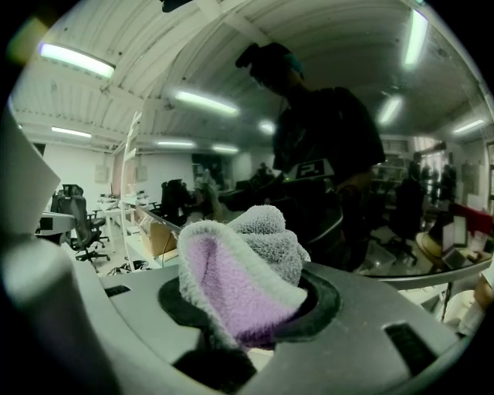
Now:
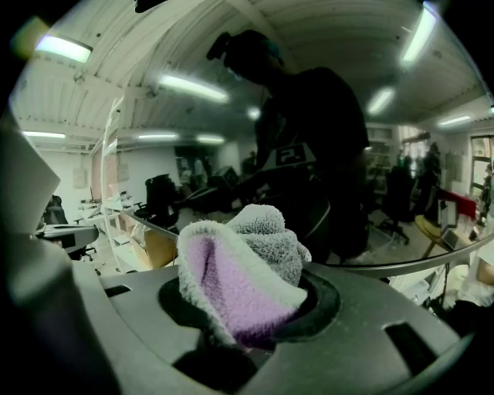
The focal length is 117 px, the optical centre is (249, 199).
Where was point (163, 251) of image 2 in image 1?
[165, 240]
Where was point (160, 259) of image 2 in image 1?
[161, 247]
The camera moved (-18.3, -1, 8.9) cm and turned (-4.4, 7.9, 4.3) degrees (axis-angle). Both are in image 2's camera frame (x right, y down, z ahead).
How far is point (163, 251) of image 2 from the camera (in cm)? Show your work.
Same point in image 1: (165, 240)
Lens distortion: too large to triangulate
Estimated depth ≈ 60.7 cm
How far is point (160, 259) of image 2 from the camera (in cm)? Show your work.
Same point in image 1: (161, 247)
Lens distortion: too large to triangulate
Estimated depth ≈ 58.1 cm
